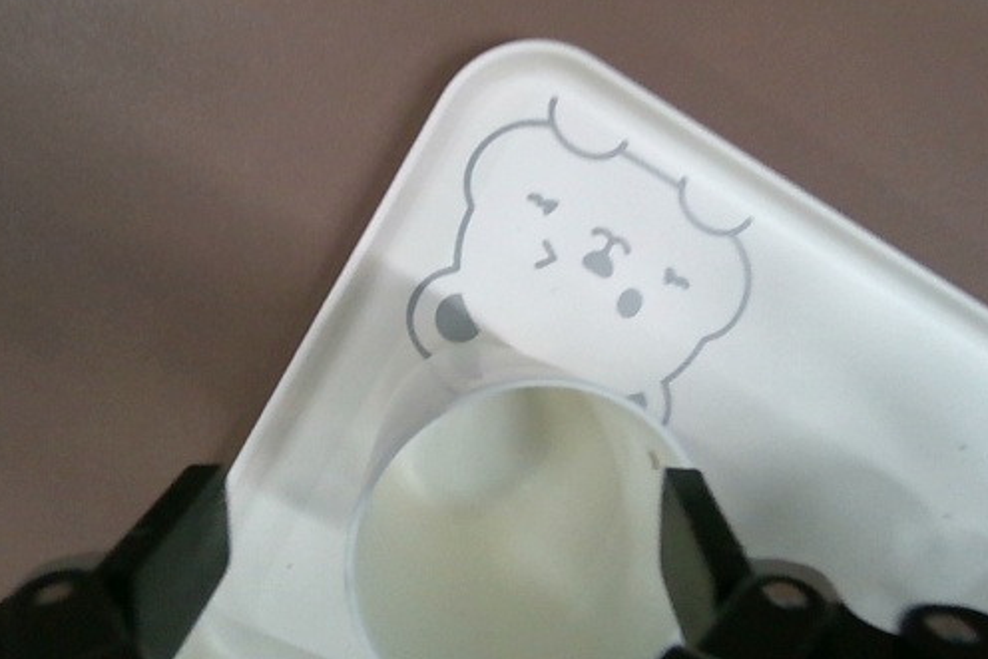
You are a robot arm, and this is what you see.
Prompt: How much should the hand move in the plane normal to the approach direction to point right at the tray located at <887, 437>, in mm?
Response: 147 millimetres to the right; 21 millimetres down.

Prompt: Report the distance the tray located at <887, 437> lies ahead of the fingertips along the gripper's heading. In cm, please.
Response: 10.0 centimetres.

